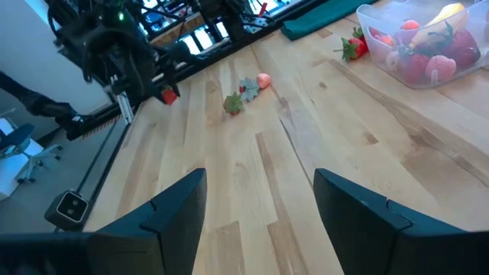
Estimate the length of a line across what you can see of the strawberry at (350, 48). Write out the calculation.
True size ≈ 3.9 cm
Edge pixels: (341, 41), (360, 56)
Size in the image = √((360 - 341)² + (56 - 41)²) = 24 px
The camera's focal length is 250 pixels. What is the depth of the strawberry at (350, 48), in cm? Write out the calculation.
Distance from the camera = focal length × true size / size in the image = 250 × 3.9 / 24 = 40.6 cm
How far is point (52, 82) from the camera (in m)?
3.240
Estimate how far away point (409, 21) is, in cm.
35.1
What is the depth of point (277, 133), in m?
0.356
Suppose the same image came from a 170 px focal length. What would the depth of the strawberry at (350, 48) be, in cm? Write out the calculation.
Distance from the camera = focal length × true size / size in the image = 170 × 3.9 / 24 = 27.6 cm
